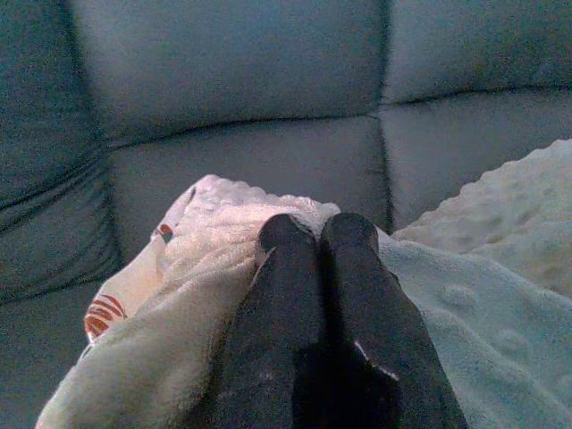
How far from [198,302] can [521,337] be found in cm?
8.0

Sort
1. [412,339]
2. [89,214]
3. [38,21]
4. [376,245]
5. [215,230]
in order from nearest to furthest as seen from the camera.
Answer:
[412,339], [376,245], [215,230], [38,21], [89,214]

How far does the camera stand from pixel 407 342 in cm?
5.8

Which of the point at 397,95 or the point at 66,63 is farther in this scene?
the point at 397,95

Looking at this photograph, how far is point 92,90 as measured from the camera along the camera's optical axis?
0.587 m

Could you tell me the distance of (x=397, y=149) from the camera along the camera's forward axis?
2.329 feet

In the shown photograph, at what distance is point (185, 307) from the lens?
0.249ft

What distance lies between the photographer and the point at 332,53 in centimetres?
62.0

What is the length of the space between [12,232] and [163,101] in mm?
324

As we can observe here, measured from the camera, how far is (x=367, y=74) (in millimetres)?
659

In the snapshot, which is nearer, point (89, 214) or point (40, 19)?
point (40, 19)

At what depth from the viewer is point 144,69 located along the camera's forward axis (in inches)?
22.43

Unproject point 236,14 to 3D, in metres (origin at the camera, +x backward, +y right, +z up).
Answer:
(-0.558, -0.082, 0.307)

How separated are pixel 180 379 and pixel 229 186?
0.127m

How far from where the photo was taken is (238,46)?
57.7cm

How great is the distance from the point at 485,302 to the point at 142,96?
61.3 centimetres

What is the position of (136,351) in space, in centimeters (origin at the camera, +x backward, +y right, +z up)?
(-6.3, -2.7, -2.4)

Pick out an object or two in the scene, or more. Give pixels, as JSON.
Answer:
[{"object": "red-patterned label", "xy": [112, 313]}]
